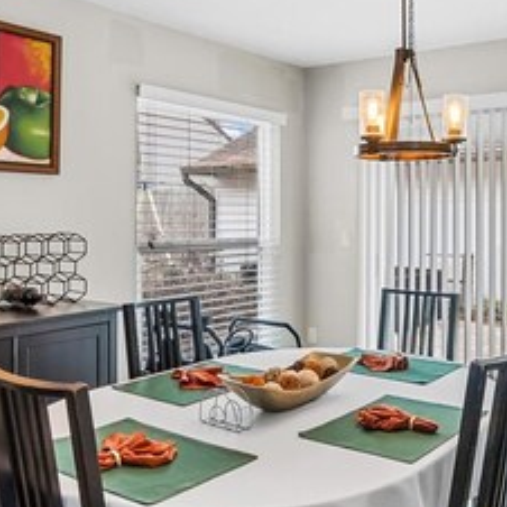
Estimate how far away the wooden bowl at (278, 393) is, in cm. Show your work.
Edge pixels: (233, 393), (353, 358)
Actual size: about 36.8 cm
Apparent size = sqrt((353 - 233)^2 + (393 - 358)^2) = 125 px
Focal length: about 690 px
Depth = focal length * actual size / apparent size = 690 * 36.8 / 125 = 203.1 cm
